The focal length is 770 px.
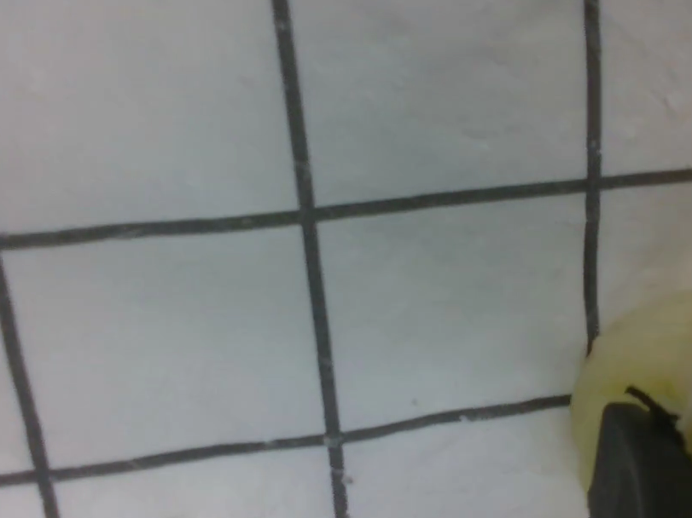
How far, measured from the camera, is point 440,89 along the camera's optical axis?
0.401 feet

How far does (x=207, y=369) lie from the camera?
0.13 metres

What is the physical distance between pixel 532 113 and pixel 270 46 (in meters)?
0.04

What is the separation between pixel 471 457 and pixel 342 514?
0.99 inches

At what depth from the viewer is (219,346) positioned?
5.01 inches

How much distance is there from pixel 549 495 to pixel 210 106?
88 millimetres

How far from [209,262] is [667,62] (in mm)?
82

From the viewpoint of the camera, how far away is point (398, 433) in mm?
133

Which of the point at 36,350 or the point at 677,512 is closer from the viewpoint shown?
the point at 677,512

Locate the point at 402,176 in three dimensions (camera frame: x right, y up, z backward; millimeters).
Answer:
(9, 13, -125)

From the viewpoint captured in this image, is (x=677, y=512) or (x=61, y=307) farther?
(x=61, y=307)

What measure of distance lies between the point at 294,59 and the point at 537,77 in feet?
0.13

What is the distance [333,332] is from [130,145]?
0.143 ft

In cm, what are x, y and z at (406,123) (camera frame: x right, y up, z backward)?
(1.0, 2.2, -12.3)

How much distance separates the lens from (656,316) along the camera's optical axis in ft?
0.43

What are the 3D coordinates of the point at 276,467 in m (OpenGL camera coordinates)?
(-0.012, -0.036, -0.133)

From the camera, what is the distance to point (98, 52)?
11.5cm

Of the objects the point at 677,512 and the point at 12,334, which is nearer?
the point at 677,512

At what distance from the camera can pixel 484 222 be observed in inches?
4.87

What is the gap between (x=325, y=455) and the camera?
13.4cm

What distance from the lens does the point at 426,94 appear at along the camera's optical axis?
0.12 meters
